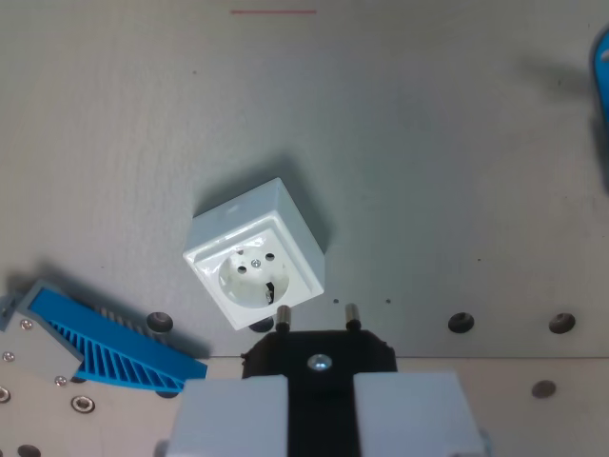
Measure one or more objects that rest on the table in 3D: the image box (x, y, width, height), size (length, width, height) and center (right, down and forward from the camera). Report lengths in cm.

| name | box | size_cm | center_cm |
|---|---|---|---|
| white power socket | [184, 178, 140, 151] | [6.0, 6.0, 5.0] | [-2.7, 1.2, 33.8] |

